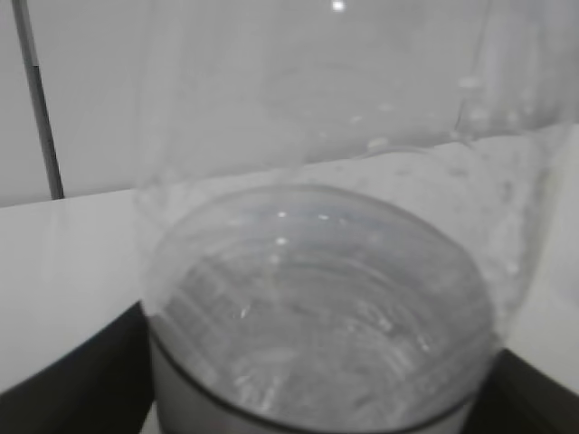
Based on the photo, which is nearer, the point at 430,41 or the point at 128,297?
the point at 128,297

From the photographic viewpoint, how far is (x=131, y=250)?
0.929 feet

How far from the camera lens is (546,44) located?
0.489 meters

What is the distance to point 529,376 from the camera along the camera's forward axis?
0.081 metres

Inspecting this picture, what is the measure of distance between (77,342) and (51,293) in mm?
42

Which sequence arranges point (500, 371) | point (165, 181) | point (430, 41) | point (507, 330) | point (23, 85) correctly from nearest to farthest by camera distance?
point (500, 371) < point (507, 330) < point (23, 85) < point (165, 181) < point (430, 41)

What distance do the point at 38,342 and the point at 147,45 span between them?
0.647 ft

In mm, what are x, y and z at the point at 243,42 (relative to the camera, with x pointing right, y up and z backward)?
(-34, 119, -331)

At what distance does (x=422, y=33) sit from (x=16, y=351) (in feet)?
1.258

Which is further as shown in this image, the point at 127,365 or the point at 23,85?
the point at 23,85

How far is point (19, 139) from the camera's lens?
0.300 metres

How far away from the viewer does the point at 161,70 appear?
1.041 ft

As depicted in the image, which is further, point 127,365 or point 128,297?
point 128,297

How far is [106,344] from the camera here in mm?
88

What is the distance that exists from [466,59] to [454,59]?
0.054 feet

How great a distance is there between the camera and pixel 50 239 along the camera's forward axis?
0.933 ft

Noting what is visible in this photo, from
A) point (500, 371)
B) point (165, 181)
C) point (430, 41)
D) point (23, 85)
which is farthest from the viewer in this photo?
point (430, 41)

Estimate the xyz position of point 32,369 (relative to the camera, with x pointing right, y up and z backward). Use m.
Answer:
(-0.115, -0.075, -0.201)

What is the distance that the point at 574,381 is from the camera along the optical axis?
0.218 meters

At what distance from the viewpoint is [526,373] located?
3.21 inches

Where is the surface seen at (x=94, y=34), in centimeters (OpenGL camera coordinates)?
(-12.5, 10.8, -28.8)

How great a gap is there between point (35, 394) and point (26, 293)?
0.653 feet

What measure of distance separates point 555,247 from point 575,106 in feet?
1.043
